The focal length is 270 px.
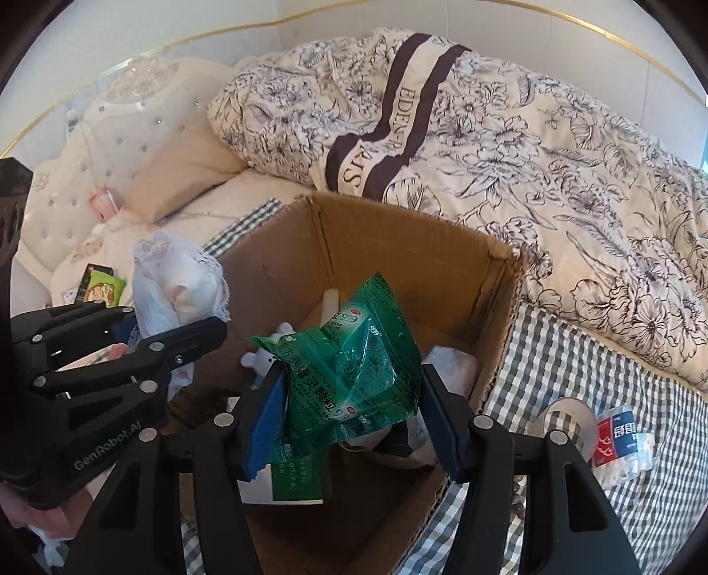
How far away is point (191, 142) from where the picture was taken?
2.066ft

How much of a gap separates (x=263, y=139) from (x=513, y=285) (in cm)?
56.8

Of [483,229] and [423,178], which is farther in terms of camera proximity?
[423,178]

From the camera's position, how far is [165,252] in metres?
0.111

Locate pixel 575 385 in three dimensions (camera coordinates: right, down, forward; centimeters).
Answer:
(26.8, 10.7, 23.5)

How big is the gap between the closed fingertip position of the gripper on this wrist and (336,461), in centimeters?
14.7

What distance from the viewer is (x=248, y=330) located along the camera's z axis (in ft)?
0.881

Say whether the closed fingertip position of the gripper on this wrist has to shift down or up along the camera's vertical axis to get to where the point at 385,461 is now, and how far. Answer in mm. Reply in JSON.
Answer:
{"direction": "down", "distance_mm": 95}

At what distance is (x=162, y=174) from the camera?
58.2 centimetres

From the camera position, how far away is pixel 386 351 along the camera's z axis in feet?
0.368

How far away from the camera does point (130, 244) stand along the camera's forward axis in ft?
1.707

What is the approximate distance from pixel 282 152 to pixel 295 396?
52.9 cm

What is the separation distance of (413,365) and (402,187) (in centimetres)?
33.0

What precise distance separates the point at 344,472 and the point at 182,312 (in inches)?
7.74

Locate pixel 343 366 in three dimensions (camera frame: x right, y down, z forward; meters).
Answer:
(-0.004, 0.028, 0.106)

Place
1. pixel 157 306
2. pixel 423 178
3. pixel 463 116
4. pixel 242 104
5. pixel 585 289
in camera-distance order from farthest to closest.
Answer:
pixel 242 104
pixel 463 116
pixel 423 178
pixel 585 289
pixel 157 306

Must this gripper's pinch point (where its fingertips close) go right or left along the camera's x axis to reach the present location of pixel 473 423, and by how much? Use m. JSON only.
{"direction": "right", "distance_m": 0.035}

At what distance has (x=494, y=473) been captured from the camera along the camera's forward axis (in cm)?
5.0

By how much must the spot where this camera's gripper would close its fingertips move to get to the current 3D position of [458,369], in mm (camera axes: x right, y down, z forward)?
(65, 9, 31)

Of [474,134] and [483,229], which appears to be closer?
[483,229]

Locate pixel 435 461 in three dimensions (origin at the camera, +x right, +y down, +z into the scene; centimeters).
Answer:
(4.6, 9.4, 13.0)

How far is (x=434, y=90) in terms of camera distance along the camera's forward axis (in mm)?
448

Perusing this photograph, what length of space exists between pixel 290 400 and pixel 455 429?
0.216ft

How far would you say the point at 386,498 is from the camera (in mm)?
193

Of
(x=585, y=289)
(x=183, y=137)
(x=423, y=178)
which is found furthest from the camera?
(x=183, y=137)

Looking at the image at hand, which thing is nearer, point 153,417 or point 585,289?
point 153,417

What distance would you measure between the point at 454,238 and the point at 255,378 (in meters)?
0.245
